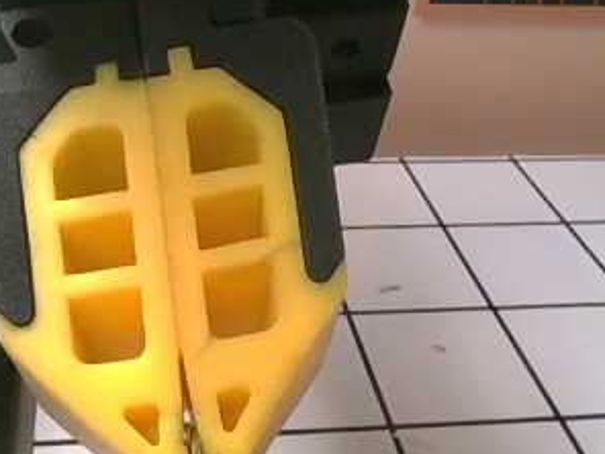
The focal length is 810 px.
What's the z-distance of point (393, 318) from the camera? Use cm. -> 54.0
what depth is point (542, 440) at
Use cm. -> 46.5
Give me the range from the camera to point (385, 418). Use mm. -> 465
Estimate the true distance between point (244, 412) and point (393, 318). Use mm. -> 434
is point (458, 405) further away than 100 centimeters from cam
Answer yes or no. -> no
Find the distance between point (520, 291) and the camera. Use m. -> 0.581
